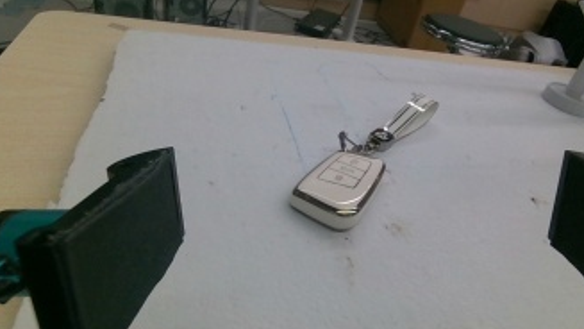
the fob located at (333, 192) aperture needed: 3.8 centimetres
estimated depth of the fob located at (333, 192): 22.2 centimetres
